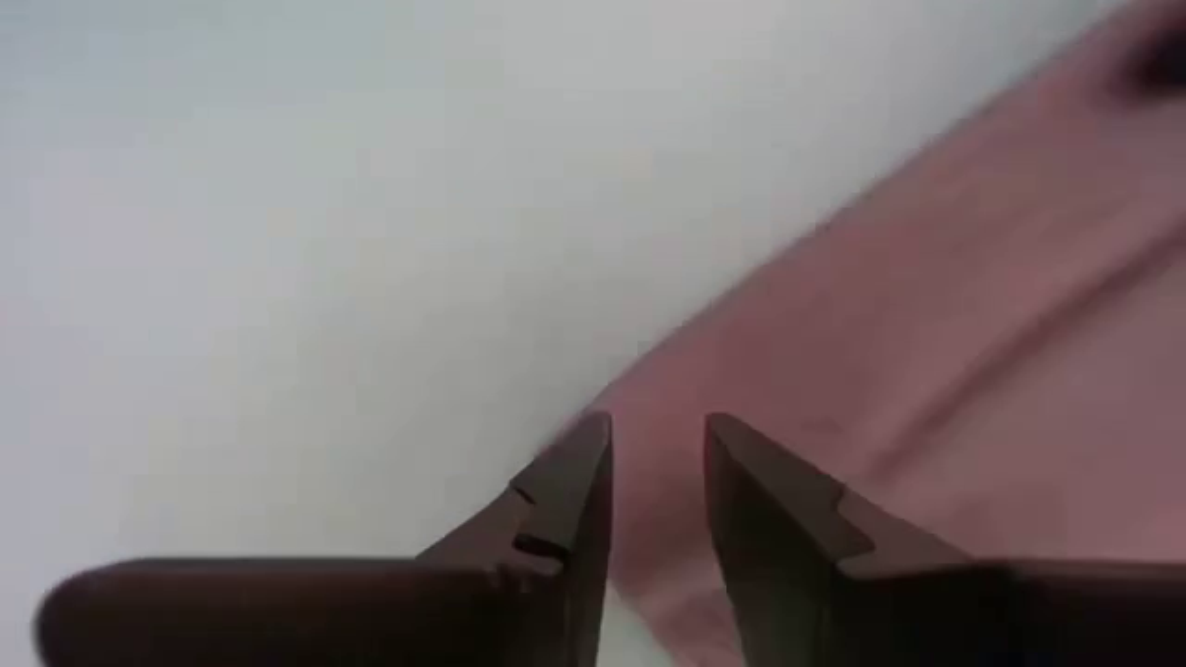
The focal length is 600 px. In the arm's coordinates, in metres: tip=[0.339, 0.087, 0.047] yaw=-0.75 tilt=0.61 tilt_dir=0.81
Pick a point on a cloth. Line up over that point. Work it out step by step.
Cloth: at (949, 349)
Where the gripper would land: (629, 456)
Error right in the picture ≈ 0.092 m
Error up in the picture ≈ 0.030 m
Picture right, in the arm's axes = (cos(yaw), sin(yaw)) = (cos(-0.75), sin(-0.75)) = (0.732, -0.682)
Picture up, in the arm's axes = (-sin(yaw), cos(yaw)) = (0.682, 0.732)
Move = error right * picture right + error up * picture up = 0.092 * (0.732, -0.682) + 0.030 * (0.682, 0.732) = (0.088, -0.041) m
New position = tip + move = (0.339, 0.087) + (0.088, -0.041) = (0.427, 0.046) m
Length of the move = sqrt(0.088^2 + (-0.041)^2) = 0.097 m
Lined up already (within 0.02 m)? 0.097 >= 0.02, so no
